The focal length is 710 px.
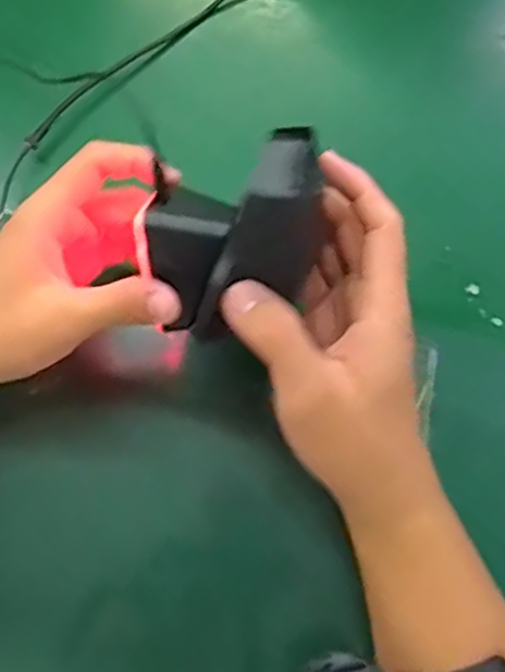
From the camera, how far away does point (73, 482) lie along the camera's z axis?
432 millimetres

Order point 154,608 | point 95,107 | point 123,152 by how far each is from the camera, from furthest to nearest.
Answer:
1. point 95,107
2. point 154,608
3. point 123,152

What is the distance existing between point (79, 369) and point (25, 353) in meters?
0.080

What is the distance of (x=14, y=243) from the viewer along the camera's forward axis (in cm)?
33.3

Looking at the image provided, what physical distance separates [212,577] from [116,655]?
0.061 metres

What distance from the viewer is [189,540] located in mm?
423

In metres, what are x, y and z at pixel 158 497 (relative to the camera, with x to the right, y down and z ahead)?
(-0.055, 0.089, 0.431)

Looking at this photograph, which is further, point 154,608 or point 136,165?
point 154,608

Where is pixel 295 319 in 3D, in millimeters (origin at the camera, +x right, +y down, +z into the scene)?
(18, -9, 312)

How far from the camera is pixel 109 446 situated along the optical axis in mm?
435

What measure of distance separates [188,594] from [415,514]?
0.471 feet

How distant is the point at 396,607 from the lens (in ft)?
1.127

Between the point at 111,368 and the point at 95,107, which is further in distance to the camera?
the point at 95,107

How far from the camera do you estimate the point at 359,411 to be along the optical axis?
1.043 ft

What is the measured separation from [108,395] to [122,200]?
12.9 centimetres

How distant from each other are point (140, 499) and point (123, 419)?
0.149 feet

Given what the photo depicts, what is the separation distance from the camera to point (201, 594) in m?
0.412

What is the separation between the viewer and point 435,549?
33.3cm

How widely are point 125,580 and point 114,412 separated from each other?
8.8cm

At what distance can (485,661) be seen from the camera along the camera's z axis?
32.4 cm

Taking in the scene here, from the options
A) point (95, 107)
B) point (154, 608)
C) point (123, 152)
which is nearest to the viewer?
point (123, 152)

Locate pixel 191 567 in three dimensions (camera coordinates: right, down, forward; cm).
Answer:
(-3.5, 12.1, 41.8)
